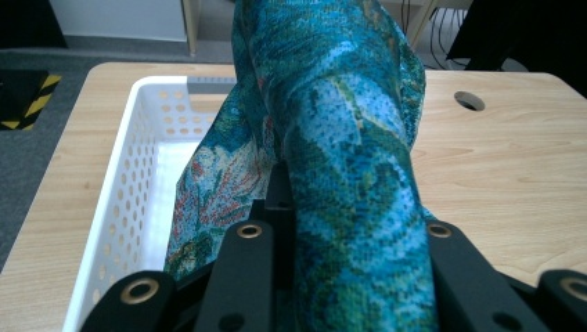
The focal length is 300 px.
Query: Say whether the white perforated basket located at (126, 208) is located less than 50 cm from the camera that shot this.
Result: yep
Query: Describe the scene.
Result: A black gripper holds a blue-green patterned cloth above a light wooden table. A white basket with holes in its sides sits on the table, partly hidden by the cloth. Grey floor, some cables and black-and-yellow striped tape are visible in the background.
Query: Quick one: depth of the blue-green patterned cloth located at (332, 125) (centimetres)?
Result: roughly 7.0 cm
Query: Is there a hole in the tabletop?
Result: Yes, there is a round hole near the far right of the tabletop.
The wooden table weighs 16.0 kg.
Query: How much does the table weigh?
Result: 16.0 kg
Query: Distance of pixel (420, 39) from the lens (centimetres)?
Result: roughly 165.7 cm
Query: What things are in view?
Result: Patterned cloth, white basket, wooden table, black gripper, cables
